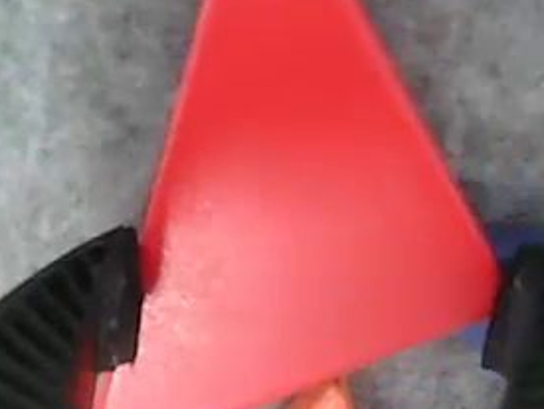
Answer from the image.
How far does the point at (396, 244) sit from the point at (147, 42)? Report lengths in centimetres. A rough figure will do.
4 centimeters
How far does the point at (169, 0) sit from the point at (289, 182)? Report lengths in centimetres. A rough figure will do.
3 centimeters
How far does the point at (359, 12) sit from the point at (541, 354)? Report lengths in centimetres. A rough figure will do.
4 centimeters
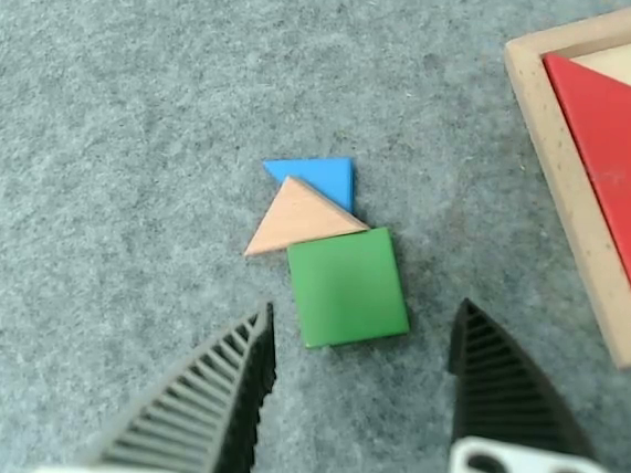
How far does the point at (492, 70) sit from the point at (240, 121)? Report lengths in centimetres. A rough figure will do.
9 centimeters
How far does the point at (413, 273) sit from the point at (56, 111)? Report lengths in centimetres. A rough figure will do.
16 centimeters
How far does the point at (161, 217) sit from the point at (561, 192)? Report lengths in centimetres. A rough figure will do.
14 centimeters
